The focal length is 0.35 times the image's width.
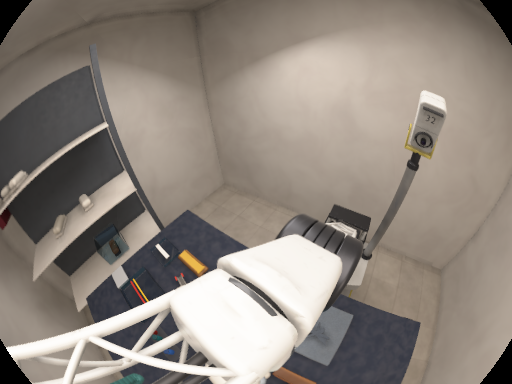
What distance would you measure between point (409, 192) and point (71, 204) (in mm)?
2763

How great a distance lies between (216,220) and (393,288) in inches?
83.35

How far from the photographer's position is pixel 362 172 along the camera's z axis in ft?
4.327

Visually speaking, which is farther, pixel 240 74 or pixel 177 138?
pixel 177 138

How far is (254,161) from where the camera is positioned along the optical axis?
2.048m

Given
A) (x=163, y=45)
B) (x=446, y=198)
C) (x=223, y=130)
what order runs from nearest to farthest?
(x=446, y=198)
(x=163, y=45)
(x=223, y=130)

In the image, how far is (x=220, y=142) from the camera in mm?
2219

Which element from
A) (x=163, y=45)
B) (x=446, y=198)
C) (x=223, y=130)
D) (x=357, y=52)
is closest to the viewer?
(x=357, y=52)

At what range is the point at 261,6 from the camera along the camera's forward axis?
0.899m

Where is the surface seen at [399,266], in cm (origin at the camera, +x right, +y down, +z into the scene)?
(150.2, 78.0, 131.7)

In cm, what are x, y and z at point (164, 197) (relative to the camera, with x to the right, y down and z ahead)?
(-107.1, 6.4, 189.3)

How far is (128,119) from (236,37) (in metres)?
1.263

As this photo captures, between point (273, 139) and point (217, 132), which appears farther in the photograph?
point (217, 132)

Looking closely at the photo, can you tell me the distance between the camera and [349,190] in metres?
1.494

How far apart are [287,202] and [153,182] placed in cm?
155.9

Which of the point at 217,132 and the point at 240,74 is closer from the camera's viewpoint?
the point at 240,74

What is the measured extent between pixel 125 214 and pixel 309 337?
5.535ft

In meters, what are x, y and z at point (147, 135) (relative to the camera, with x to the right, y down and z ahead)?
(-1.080, -0.563, 1.482)

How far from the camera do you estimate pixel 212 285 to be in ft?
0.329

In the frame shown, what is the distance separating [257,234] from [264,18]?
2.121 meters

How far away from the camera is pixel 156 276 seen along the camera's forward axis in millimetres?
818

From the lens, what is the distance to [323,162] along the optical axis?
4.969ft

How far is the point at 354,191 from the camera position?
1465 millimetres
